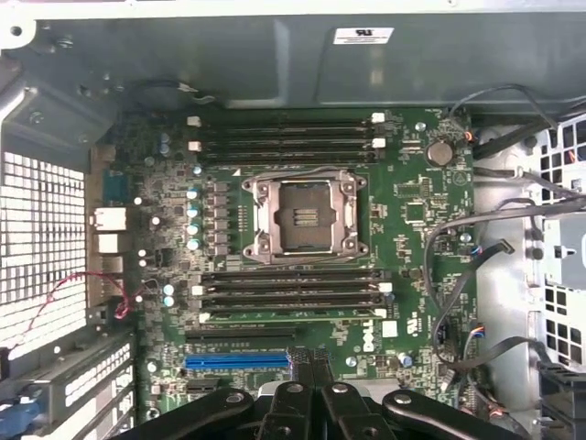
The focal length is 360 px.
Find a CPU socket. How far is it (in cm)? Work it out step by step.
Position in the image: (306, 211)
Edges: (254, 219), (357, 215)
Size in the image = sqrt((357 - 254)^2 + (219 - 215)^2) = 103 px
Actual size ≈ 8.6 cm
Depth = focal length * actual size / size in the image = 360 * 8.6 / 103 = 30.1 cm
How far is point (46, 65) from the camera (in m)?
0.183
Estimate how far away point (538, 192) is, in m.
0.317
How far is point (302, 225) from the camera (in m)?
0.302
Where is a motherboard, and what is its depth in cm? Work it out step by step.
Position in the image: (281, 226)
Edges: (126, 266), (422, 250)
Size in the image = sqrt((422 - 126)^2 + (266 - 250)^2) = 296 px
Actual size ≈ 25.0 cm
Depth = focal length * actual size / size in the image = 360 * 25.0 / 296 = 30.4 cm
